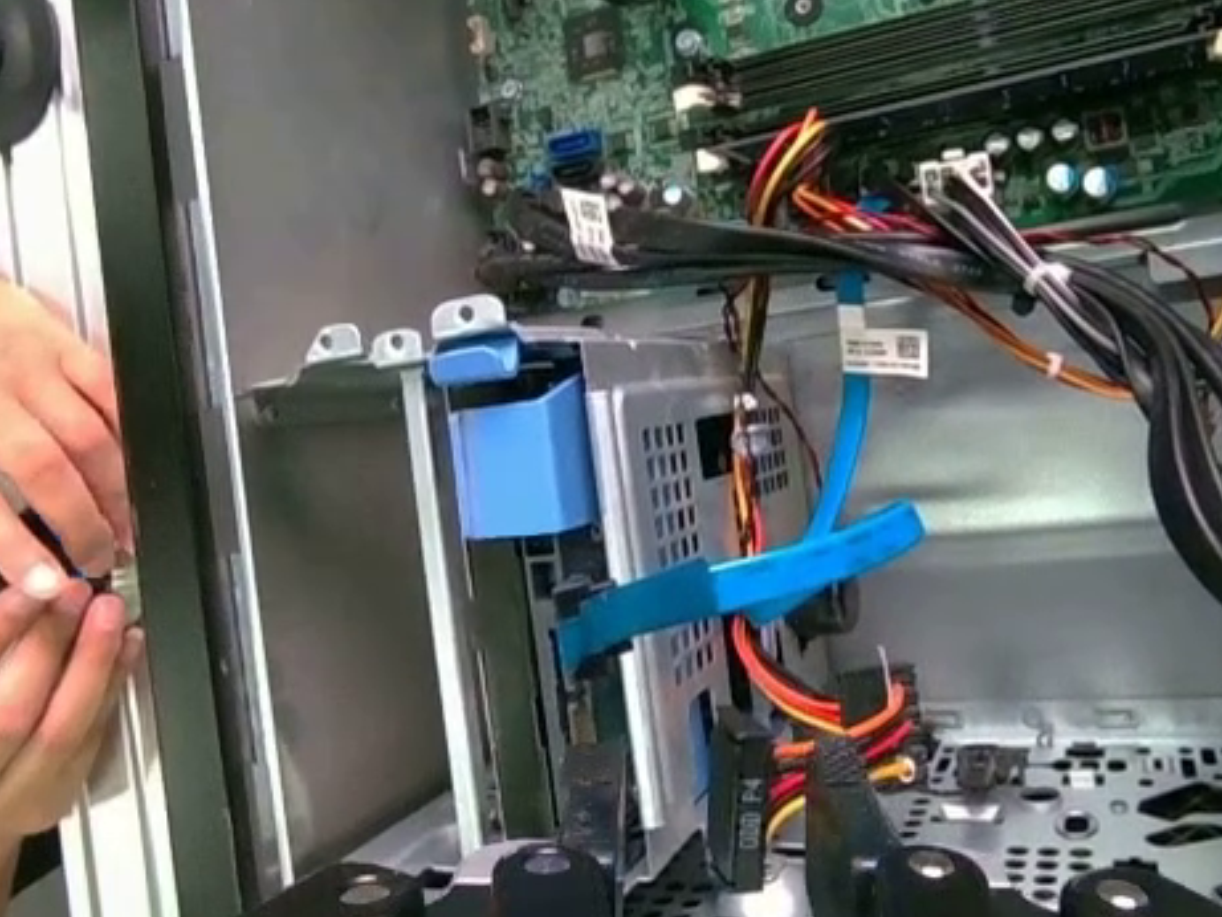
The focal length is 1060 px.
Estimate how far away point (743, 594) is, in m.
0.163
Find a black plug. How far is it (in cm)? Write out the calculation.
Pixel: (738, 791)
Endpoints: (734, 891), (746, 714)
Span in pixels = sqrt((746 - 734)^2 + (891 - 714)^2) = 177 px
True span ≈ 2.6 cm
Depth = focal length * true span / span in pixels = 1060 * 2.6 / 177 = 15.6 cm
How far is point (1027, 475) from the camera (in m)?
0.317
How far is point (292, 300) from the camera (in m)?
0.275
